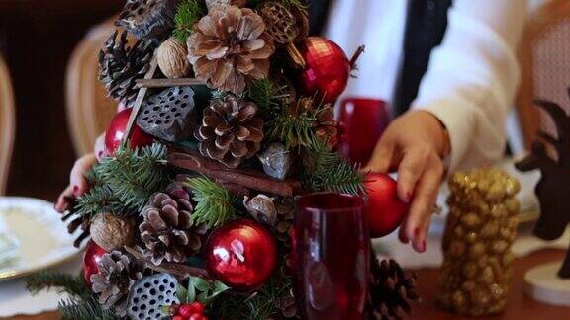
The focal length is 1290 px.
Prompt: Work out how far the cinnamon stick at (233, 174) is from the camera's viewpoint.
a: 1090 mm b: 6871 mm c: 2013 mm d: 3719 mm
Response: a: 1090 mm

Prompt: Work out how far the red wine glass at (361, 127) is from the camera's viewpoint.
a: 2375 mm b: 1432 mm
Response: b: 1432 mm

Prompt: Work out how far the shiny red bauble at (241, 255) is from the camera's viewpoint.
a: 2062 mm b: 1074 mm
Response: b: 1074 mm

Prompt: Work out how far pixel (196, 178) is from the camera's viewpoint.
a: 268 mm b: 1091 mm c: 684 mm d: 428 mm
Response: b: 1091 mm

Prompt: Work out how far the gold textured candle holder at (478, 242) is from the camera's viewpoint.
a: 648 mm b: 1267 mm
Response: b: 1267 mm

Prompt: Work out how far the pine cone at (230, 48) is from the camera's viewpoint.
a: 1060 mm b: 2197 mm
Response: a: 1060 mm

